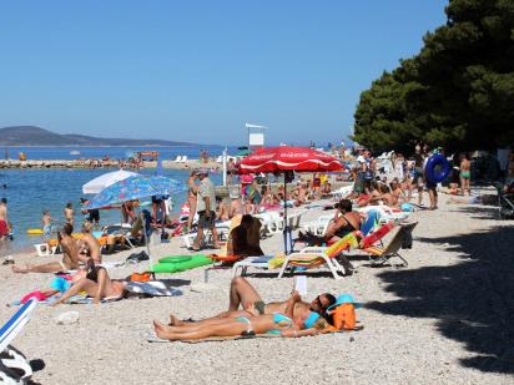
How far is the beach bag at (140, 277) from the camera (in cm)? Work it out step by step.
Endpoints: (130, 276), (151, 276)
True size ≈ 29.3 cm
Apparent size = 151 − 130 = 21 px
Focal length ≈ 740 px
Distance = focal length × true size ÷ apparent size = 740 × 29.3 ÷ 21 = 1032.5 cm
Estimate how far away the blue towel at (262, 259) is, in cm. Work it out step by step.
Endpoints: (252, 258), (272, 258)
True size ≈ 26.7 cm
Apparent size = 272 − 252 = 20 px
Distance = focal length × true size ÷ apparent size = 740 × 26.7 ÷ 20 = 987.9 cm
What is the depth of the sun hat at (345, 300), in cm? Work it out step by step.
Endpoints: (329, 307), (362, 305)
True size ≈ 30.0 cm
Apparent size = √((362 − 329)² + (307 − 305)²) = 33 px
Distance = focal length × true size ÷ apparent size = 740 × 30.0 ÷ 33 = 672.7 cm
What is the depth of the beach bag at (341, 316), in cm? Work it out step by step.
Endpoints: (343, 303), (343, 330)
True size ≈ 24.5 cm
Apparent size = 330 − 303 = 27 px
Distance = focal length × true size ÷ apparent size = 740 × 24.5 ÷ 27 = 671.5 cm
